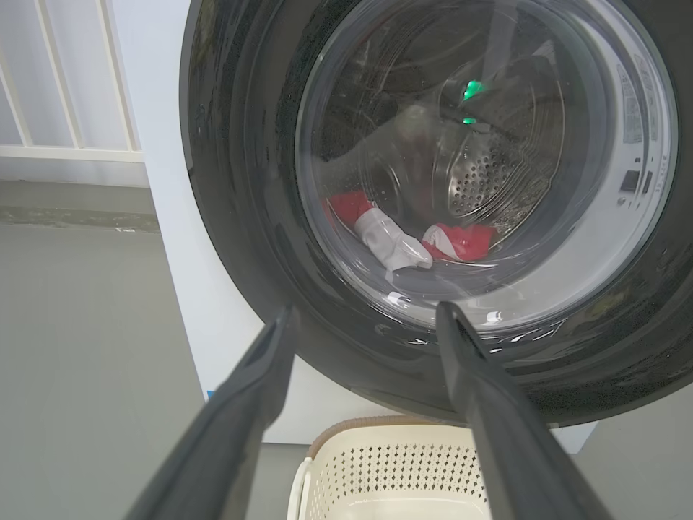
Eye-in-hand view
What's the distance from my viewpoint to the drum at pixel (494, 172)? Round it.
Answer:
About 0.37 m
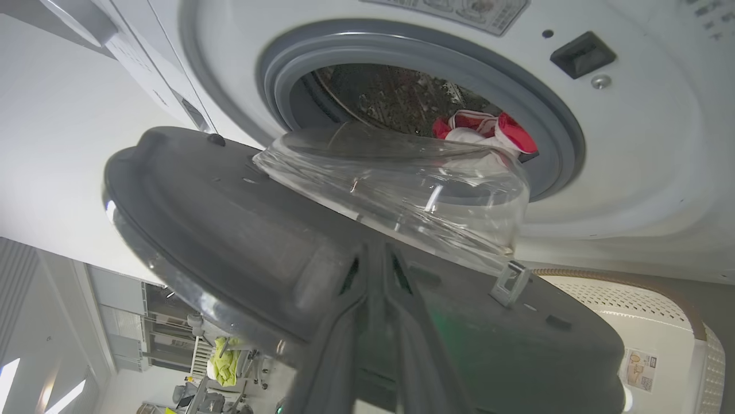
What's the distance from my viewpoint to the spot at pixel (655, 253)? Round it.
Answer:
About 0.31 m
